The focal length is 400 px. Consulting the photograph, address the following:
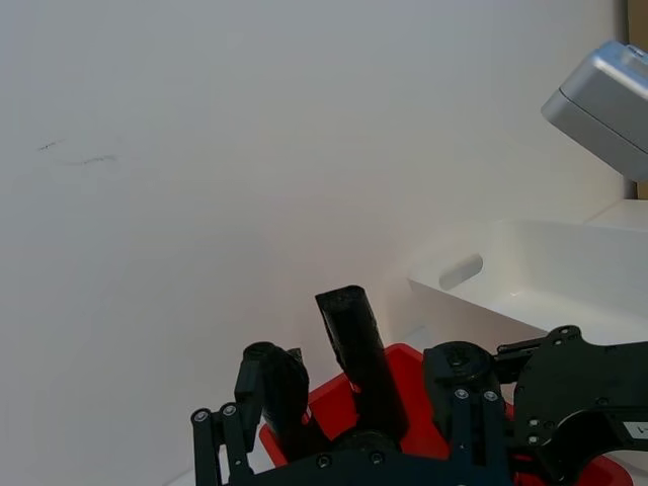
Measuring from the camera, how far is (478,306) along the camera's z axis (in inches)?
14.88

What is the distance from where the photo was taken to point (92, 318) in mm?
393

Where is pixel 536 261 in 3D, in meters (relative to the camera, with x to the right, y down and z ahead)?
(0.288, 0.034, 0.543)

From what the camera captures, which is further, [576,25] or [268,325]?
[576,25]

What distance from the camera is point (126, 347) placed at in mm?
410

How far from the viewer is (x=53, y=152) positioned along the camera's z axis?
364 millimetres

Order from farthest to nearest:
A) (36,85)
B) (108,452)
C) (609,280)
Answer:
(609,280) → (108,452) → (36,85)

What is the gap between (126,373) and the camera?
41.3 cm

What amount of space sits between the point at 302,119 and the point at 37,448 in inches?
17.03

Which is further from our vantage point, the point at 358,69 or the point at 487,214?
the point at 487,214

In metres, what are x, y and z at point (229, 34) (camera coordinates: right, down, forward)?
(-0.102, -0.213, 0.418)

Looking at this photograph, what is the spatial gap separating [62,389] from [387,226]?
40.7cm

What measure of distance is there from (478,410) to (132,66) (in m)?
0.409

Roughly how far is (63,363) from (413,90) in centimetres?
51.0

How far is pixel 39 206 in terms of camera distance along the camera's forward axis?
0.364 m

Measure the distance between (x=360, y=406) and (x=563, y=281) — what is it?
32.1 cm

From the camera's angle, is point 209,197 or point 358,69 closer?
point 209,197

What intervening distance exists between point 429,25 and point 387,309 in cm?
38.4

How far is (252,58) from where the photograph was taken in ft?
1.414

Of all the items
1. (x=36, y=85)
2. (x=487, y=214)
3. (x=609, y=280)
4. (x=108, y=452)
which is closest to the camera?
(x=36, y=85)

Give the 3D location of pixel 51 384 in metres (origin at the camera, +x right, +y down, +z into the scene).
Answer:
(-0.267, 0.143, 0.384)

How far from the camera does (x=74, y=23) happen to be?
359mm

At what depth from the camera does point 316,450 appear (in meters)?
0.360
